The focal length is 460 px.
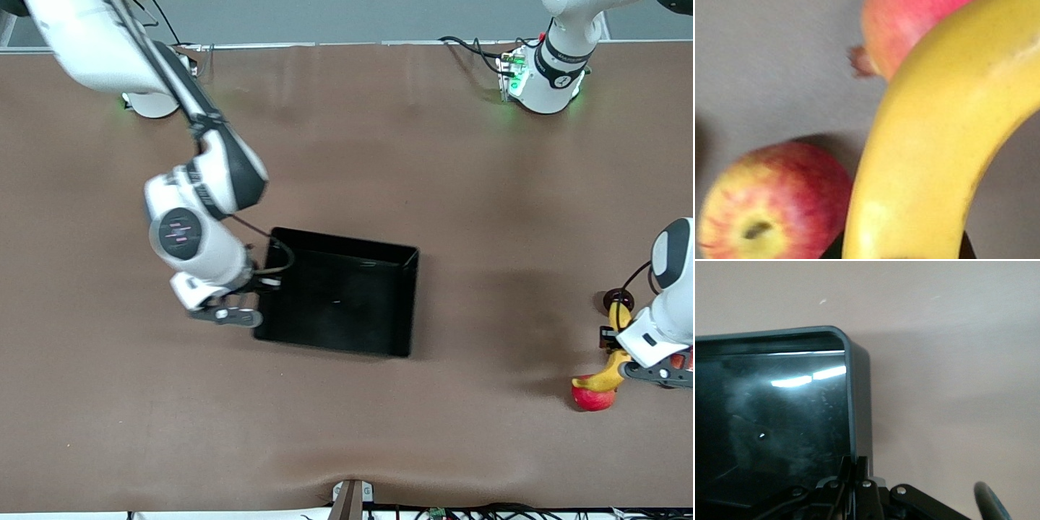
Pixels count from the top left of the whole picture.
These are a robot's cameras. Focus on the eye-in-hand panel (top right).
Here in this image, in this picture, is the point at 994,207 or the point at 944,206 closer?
the point at 944,206

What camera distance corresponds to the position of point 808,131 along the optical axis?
0.878 feet

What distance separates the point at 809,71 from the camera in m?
0.262

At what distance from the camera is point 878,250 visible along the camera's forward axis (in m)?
0.121

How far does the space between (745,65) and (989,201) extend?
159mm

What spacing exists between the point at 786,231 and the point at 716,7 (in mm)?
139

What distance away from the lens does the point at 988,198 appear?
24.8 centimetres

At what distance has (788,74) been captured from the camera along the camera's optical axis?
0.265 metres

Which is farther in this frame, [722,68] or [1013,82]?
[722,68]

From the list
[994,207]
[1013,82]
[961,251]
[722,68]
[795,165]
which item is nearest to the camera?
[1013,82]

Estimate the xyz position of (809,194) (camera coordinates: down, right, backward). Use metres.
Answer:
(0.029, -0.025, -0.209)

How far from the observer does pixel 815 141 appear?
0.267 metres

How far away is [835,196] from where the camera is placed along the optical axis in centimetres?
21.8

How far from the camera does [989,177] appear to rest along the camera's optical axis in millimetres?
246

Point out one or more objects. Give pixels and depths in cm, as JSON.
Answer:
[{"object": "small red apple", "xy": [774, 218], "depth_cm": 21.0}, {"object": "banana", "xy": [950, 129], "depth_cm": 11.6}, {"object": "plain red round fruit", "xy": [928, 6], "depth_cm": 17.3}]

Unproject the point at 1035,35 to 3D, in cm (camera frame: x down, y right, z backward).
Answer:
(-2.5, 4.4, -11.4)

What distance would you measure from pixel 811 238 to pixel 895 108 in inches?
4.12

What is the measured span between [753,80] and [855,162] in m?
0.075
